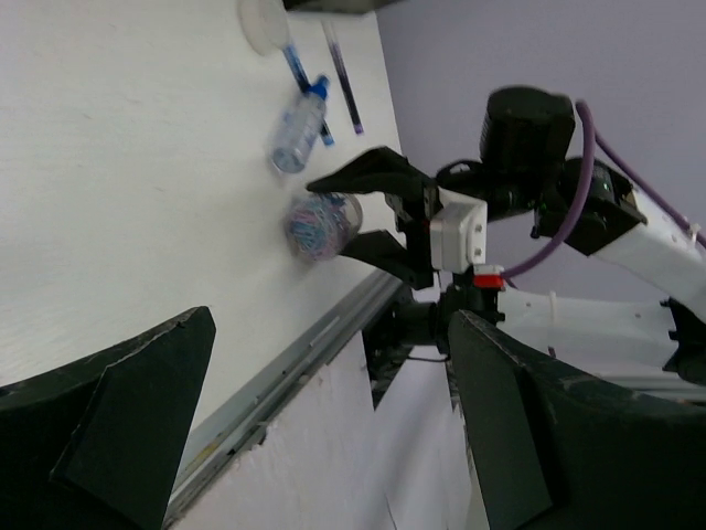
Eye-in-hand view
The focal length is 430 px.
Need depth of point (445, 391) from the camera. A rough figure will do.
It's 890 mm away.
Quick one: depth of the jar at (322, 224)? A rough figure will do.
388 mm, roughly.
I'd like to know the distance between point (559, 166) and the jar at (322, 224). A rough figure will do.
About 212 mm.
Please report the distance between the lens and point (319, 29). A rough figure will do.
Roughly 505 mm.
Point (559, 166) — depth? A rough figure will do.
I'd say 372 mm.
